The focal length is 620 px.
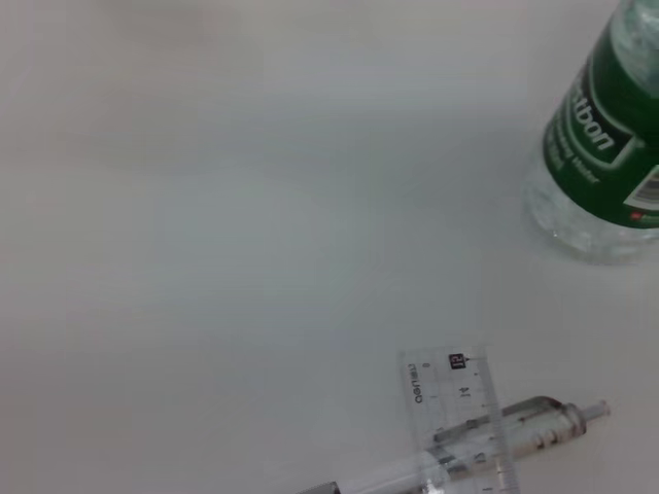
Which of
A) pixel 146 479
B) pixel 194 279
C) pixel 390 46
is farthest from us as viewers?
pixel 390 46

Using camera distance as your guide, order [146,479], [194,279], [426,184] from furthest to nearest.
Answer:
[426,184] > [194,279] > [146,479]

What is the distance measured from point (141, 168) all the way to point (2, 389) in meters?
0.092

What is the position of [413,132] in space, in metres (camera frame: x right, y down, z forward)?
(0.033, -0.050, 0.266)

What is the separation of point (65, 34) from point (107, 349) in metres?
0.148

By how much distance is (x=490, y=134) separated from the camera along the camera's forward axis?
10.64 inches

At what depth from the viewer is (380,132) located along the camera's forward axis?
265 mm

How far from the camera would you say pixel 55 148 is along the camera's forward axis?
9.54 inches

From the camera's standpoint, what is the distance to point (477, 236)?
24.3 centimetres

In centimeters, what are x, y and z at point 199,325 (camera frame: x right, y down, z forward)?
(-4.6, 2.6, 21.2)

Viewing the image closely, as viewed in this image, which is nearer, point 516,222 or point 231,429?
point 231,429

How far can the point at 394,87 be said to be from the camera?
27.8 cm

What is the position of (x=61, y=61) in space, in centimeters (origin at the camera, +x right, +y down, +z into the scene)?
(-11.5, -7.9, 26.4)

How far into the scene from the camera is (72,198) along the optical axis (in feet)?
0.763

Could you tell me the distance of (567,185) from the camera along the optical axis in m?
0.219

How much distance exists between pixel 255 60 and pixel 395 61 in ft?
0.208

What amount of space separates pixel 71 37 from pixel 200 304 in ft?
0.460

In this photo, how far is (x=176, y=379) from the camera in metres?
0.203

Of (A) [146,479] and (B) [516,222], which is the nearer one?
(A) [146,479]

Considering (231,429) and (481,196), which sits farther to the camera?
(481,196)

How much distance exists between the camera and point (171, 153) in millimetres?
246

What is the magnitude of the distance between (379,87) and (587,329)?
13.3 cm

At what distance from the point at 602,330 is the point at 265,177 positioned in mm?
139
